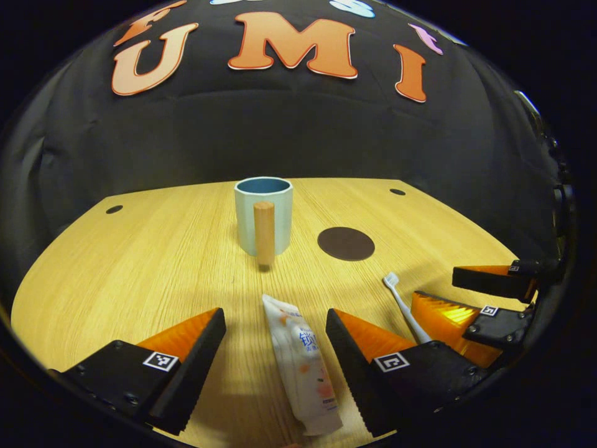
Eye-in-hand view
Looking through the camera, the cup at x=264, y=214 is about 22cm away.
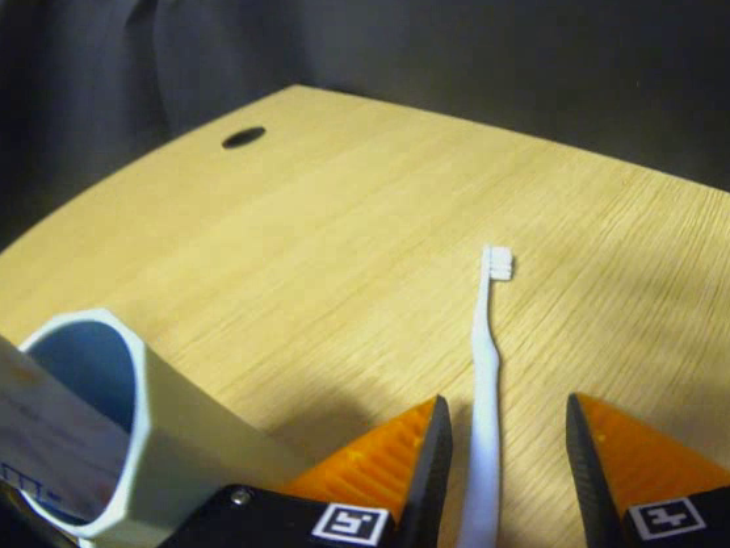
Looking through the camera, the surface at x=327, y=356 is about 23cm away.
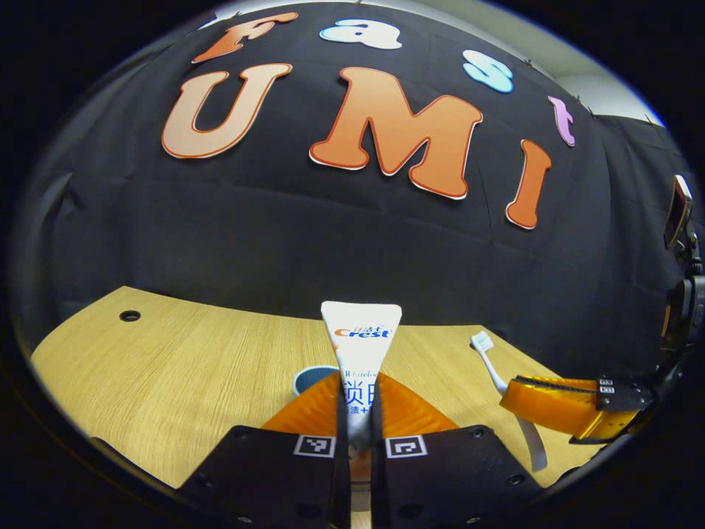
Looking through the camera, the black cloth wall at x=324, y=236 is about 50cm away.
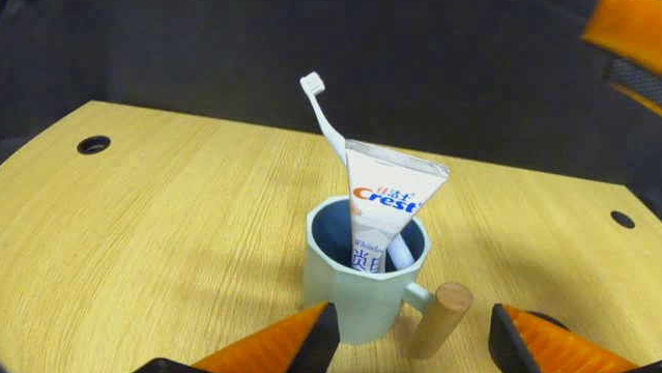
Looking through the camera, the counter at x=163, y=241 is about 31cm away.
